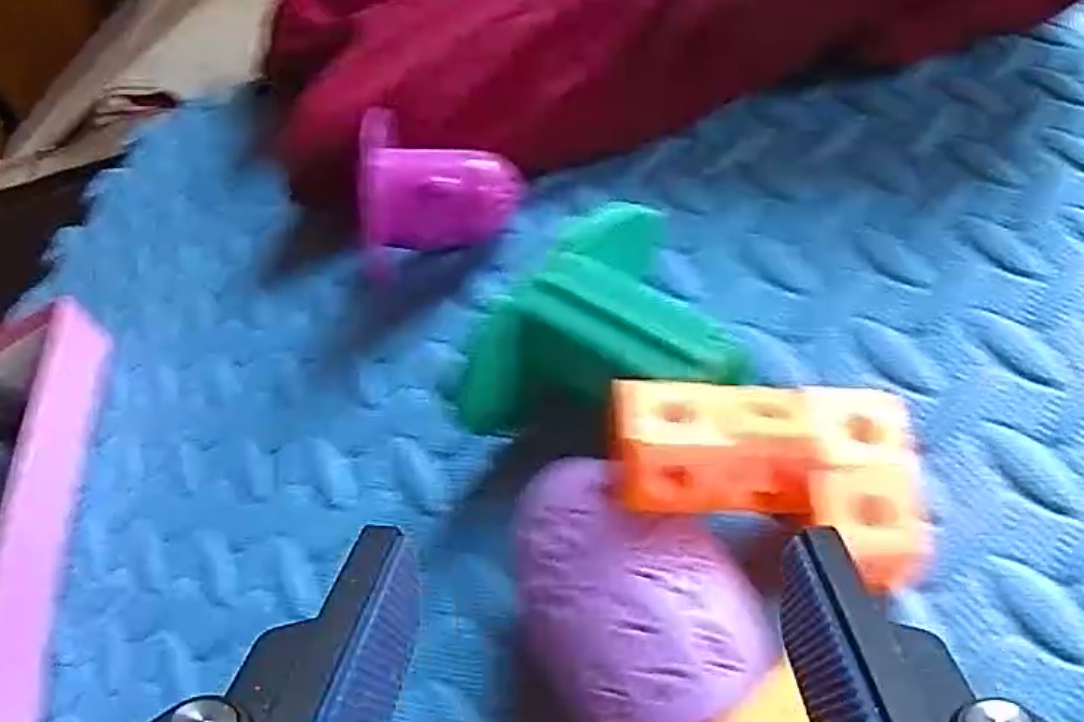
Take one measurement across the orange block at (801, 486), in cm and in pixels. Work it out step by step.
Actual span ≈ 6.5 cm
Endpoints: (611, 477), (927, 493)
Span in the image = √((927 - 611)² + (493 - 477)²) = 316 px
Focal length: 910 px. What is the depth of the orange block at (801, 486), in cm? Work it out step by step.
Depth = focal length × actual span / span in the image = 910 × 6.5 / 316 = 18.7 cm
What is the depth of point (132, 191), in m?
0.44
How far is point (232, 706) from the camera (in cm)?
7.7
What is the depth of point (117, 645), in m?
0.24
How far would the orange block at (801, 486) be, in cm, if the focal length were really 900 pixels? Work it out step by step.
Depth = focal length × actual span / span in the image = 900 × 6.5 / 316 = 18.5 cm
